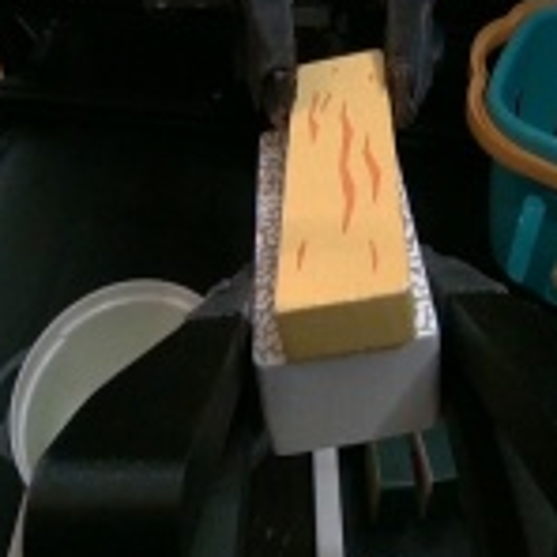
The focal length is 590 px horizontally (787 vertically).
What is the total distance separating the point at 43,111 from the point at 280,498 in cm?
40.1

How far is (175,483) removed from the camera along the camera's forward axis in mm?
74

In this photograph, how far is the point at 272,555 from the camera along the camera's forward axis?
31.7 centimetres

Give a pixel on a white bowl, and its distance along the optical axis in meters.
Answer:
[95, 355], 0.345 meters

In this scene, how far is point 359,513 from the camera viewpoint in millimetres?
354

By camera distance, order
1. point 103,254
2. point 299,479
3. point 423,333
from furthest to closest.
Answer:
point 103,254 → point 299,479 → point 423,333

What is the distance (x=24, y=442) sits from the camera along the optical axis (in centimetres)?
29.7

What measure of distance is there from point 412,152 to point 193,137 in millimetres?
211

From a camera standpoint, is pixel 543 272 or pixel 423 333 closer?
pixel 423 333

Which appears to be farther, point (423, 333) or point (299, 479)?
point (299, 479)

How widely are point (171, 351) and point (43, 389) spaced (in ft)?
0.79

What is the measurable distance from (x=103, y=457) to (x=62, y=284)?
40.2 cm

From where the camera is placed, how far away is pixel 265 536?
12.70 inches

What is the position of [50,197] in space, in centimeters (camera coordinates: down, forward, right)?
(-5.3, 51.9, -19.6)

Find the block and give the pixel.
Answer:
[348, 205]

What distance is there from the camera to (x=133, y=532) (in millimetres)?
73

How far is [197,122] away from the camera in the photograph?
0.57 meters

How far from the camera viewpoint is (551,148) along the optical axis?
12.44 inches

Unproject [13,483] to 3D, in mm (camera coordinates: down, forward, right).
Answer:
(89, 361, -155)
